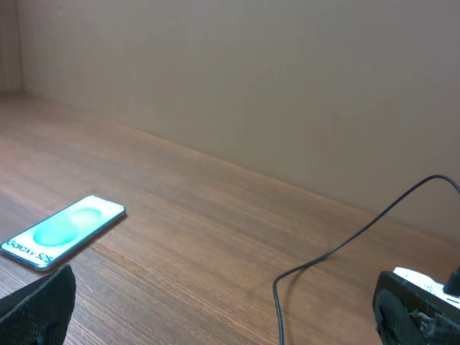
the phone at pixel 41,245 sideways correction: 21 cm to the left
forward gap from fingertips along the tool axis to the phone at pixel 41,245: 21 cm
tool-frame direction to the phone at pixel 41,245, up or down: down
